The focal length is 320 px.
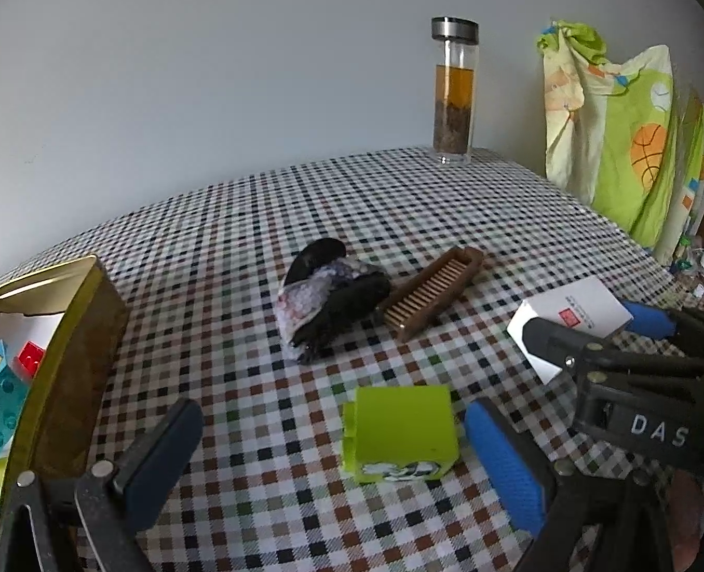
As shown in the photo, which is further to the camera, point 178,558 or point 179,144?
point 179,144

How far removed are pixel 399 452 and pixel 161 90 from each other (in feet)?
1.36

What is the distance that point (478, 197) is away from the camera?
32.2 centimetres

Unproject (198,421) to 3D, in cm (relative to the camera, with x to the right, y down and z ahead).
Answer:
(-5.3, 4.6, 9.3)

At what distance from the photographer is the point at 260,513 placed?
101 millimetres

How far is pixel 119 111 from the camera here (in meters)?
0.26

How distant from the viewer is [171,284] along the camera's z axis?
0.21m

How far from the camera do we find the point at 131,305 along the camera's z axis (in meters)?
0.20

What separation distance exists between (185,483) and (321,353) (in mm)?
98

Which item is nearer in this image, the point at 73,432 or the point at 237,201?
the point at 73,432

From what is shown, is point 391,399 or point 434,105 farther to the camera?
point 434,105

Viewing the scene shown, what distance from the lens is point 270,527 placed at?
97mm

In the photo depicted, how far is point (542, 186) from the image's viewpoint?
371 millimetres

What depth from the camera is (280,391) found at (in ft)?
0.49

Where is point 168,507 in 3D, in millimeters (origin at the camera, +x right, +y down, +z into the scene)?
(-80, 97, 97)

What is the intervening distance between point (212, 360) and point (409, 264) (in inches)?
5.81

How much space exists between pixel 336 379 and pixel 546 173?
1.737 ft

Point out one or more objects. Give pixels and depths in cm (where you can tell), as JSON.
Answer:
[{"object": "red brick", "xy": [32, 357]}, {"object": "green block", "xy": [400, 433], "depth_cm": 10.2}, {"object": "tin", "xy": [67, 329], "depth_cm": 11.8}]
